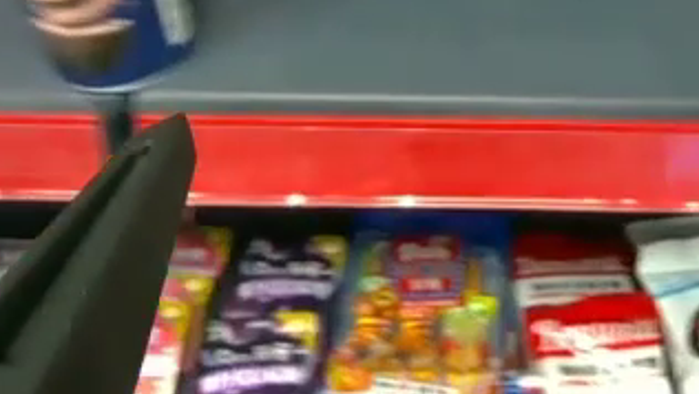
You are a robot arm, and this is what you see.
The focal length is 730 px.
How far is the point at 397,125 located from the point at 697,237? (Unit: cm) About 49.3cm
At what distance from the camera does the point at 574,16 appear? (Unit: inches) About 14.0in
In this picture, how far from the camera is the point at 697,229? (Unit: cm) About 70.8cm
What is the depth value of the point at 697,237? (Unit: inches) About 26.8in
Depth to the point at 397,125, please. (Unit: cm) About 31.3cm
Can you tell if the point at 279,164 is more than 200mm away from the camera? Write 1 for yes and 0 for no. 1
